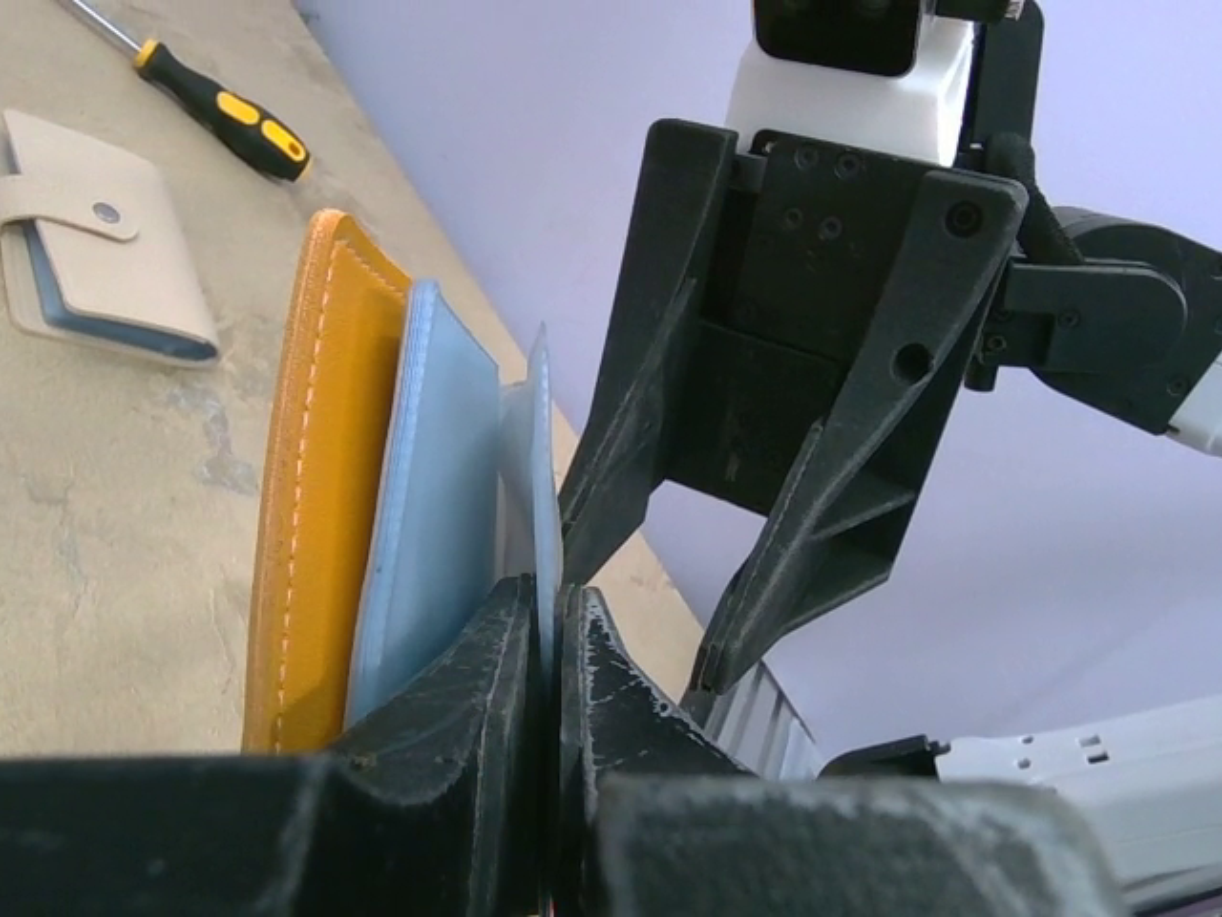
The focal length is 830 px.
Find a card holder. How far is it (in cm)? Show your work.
Position in the image: (104, 287)
Edge pixels: (2, 261), (177, 223)
Size in pixels = sqrt((177 - 2)**2 + (261 - 223)**2) = 179 px
Physical size ~ 7.4 cm
Distance from the camera = focal length * physical size / size in pixels = 830 * 7.4 / 179 = 34.3 cm
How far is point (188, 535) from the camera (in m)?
0.31
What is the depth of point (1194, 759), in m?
0.34
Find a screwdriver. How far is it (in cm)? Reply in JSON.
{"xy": [243, 125], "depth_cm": 46.9}
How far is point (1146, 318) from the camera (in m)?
0.25
